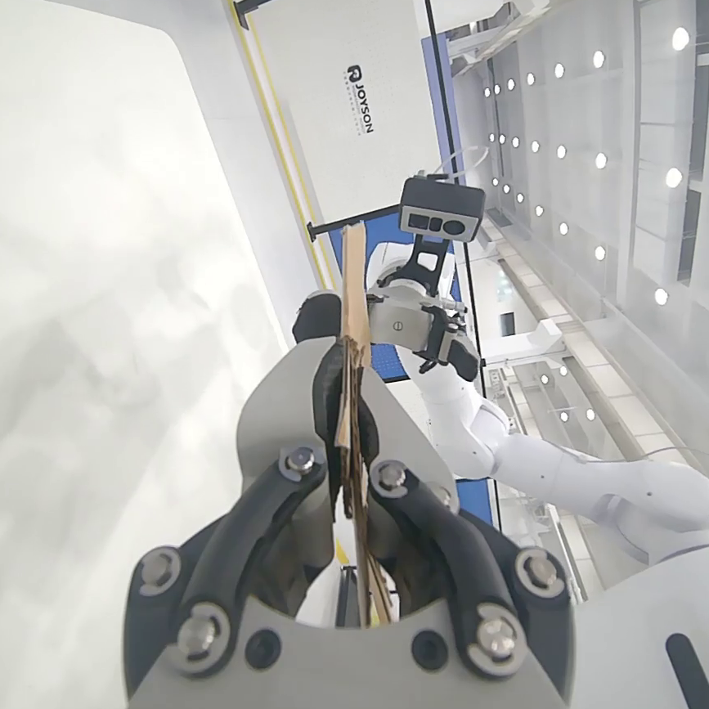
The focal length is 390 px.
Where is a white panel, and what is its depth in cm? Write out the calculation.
Location: (344, 100)
Endpoints: (287, 112), (424, 67)
Size in the image = √((424 − 287)² + (112 − 67)²) = 144 px
Real size ≈ 95.5 cm
Depth = focal length × real size / size in the image = 390 × 95.5 / 144 = 258.6 cm
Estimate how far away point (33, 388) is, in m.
0.256
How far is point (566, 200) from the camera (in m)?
5.877
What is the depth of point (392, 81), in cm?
247.6
